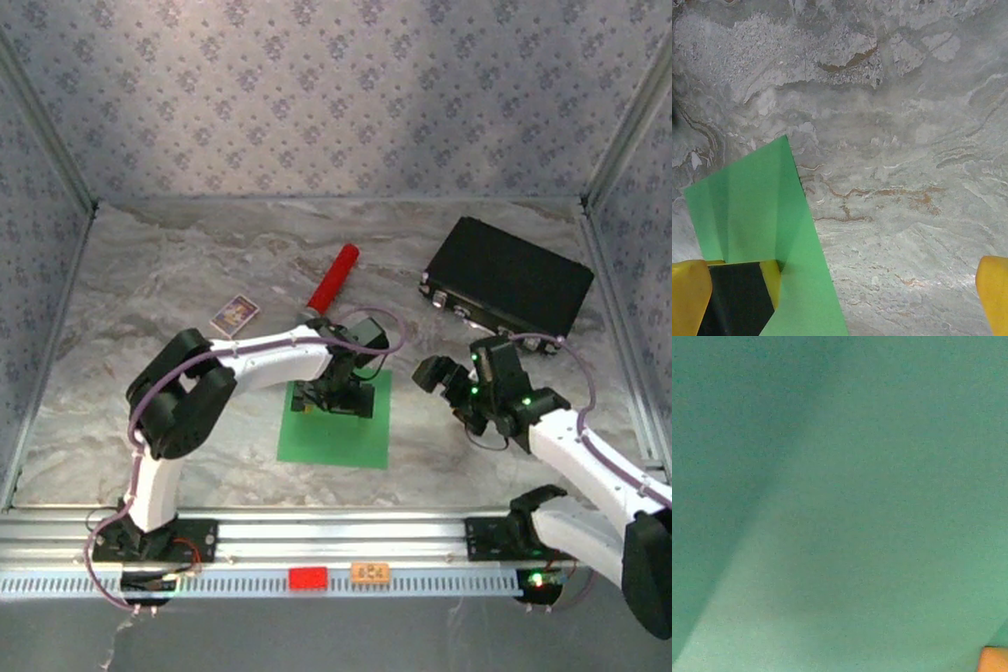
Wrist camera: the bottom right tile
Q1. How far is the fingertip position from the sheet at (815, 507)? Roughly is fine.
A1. ~5cm

